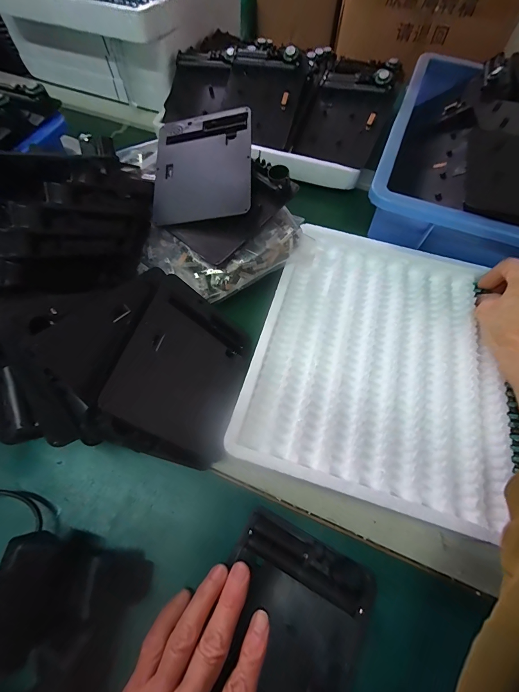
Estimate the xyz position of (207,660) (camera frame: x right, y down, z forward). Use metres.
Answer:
(-0.033, 0.200, 0.191)

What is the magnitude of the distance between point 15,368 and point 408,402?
1.061 ft

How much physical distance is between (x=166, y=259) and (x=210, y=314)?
0.289ft

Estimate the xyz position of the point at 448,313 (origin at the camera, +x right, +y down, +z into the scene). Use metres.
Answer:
(0.213, -0.037, 0.338)

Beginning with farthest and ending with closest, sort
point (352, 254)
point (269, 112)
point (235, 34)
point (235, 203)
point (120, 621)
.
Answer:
point (235, 34)
point (269, 112)
point (352, 254)
point (235, 203)
point (120, 621)

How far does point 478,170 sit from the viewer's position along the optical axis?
311 millimetres

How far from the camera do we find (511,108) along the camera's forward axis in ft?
1.28

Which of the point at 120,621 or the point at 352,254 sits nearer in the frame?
the point at 120,621

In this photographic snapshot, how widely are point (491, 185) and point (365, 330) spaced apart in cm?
19.0

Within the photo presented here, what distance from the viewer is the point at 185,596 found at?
8.71 inches

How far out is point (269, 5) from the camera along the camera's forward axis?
1374 mm

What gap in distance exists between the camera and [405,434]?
273mm

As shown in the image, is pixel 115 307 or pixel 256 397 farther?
pixel 256 397

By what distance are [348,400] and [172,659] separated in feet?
0.74

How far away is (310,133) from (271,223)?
23.1cm

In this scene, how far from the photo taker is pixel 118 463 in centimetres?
26.9

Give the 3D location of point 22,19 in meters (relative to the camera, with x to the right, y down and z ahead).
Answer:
(-0.395, -0.544, 0.500)

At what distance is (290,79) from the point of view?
1.365 ft

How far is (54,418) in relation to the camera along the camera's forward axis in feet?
0.69

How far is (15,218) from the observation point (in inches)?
9.60

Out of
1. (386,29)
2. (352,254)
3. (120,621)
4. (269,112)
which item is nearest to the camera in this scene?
(120,621)

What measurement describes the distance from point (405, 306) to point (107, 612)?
0.38 m

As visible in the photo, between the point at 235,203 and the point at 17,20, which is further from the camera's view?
the point at 17,20
